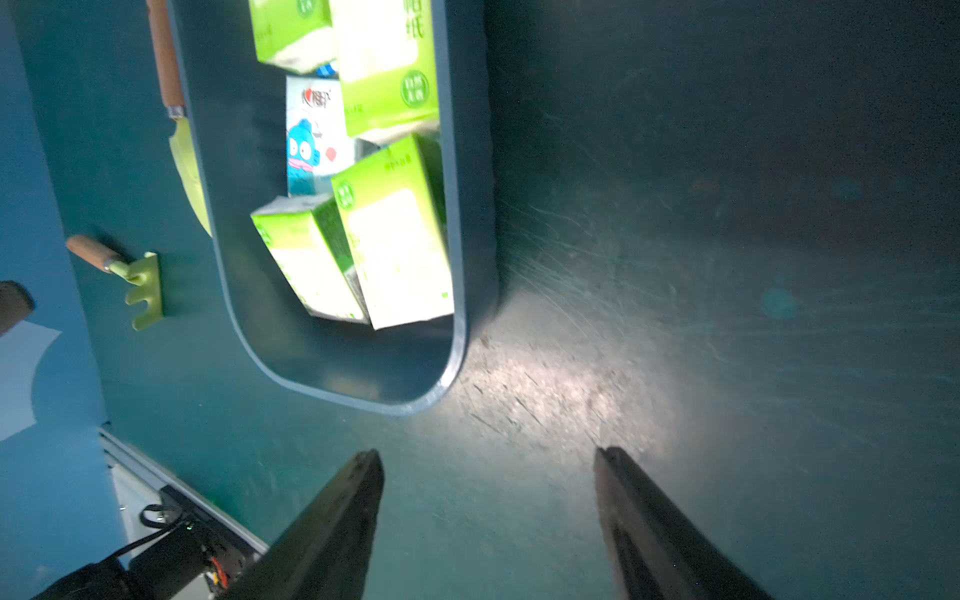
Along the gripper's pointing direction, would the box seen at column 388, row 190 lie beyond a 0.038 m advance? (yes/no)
Yes

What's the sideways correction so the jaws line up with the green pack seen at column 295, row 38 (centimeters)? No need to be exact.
It's 9 cm left.

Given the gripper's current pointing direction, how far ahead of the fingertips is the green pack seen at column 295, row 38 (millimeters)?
Close to 124 mm.

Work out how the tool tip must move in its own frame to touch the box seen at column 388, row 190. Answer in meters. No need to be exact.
You'd move 0.04 m left, 0.06 m up and 0.09 m forward.

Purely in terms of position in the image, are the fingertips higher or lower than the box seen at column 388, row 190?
The fingertips are lower in the image.

